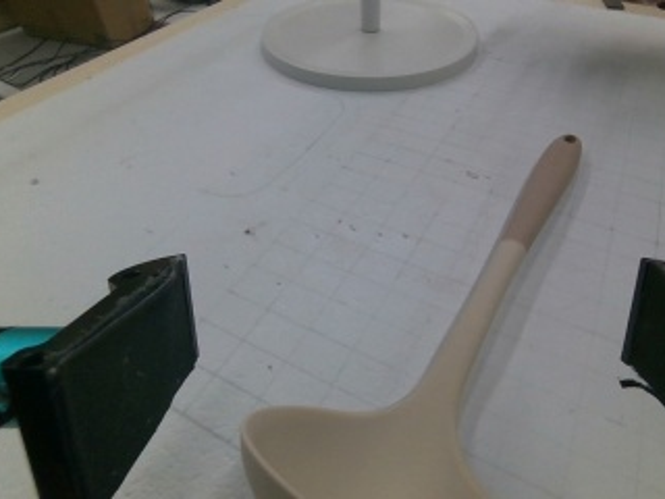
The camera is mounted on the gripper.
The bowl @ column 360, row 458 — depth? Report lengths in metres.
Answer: The depth is 0.161 m.
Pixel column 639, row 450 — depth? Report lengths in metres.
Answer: The depth is 0.160 m.
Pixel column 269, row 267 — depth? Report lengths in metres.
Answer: The depth is 0.238 m.
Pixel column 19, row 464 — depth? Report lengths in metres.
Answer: The depth is 0.169 m.
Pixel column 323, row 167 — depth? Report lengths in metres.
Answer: The depth is 0.305 m.
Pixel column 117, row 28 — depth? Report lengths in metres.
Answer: The depth is 1.979 m.
